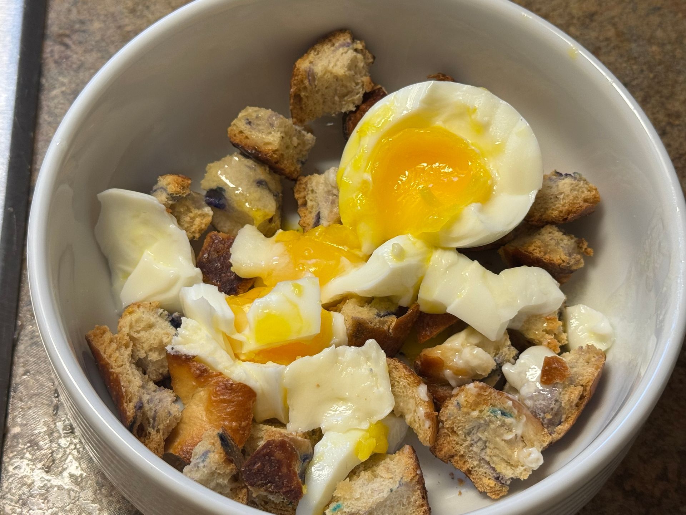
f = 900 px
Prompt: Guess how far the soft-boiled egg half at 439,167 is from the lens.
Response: Close to 20.8 centimeters.

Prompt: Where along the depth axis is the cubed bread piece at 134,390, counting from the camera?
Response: About 18.6 centimeters from the camera.

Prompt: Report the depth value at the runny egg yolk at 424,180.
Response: Maybe 20.7 centimeters.

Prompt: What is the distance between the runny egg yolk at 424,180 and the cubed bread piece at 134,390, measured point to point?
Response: Best guess: 7.9 centimeters.

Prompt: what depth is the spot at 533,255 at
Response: About 20.6 centimeters.

